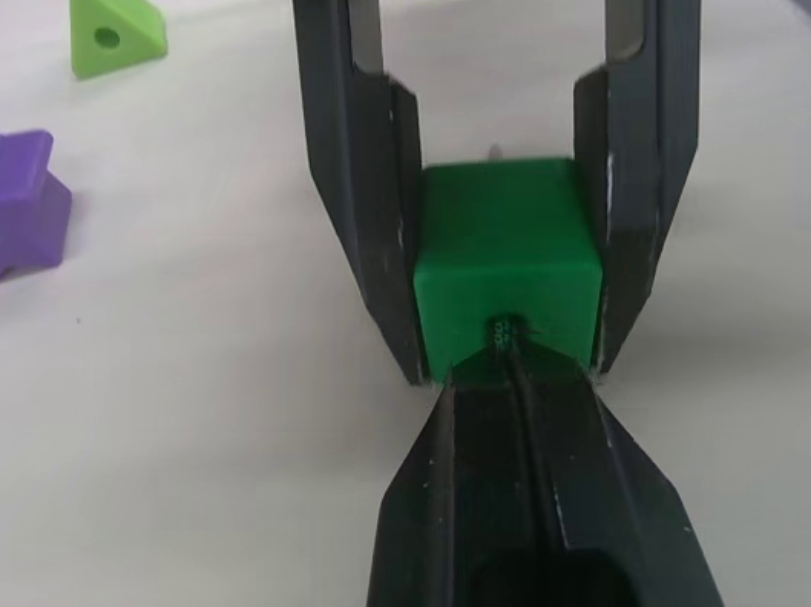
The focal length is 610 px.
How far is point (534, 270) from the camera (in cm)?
8.8
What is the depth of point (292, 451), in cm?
10.7
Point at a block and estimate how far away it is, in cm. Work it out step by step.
Pixel: (117, 26)
Edges: (71, 17), (161, 17)
Apparent span = 161 - 71 = 90 px
Physical span: about 3.1 cm
Distance from the camera = focal length * physical span / apparent span = 610 * 3.1 / 90 = 21.0 cm
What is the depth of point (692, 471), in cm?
9.6
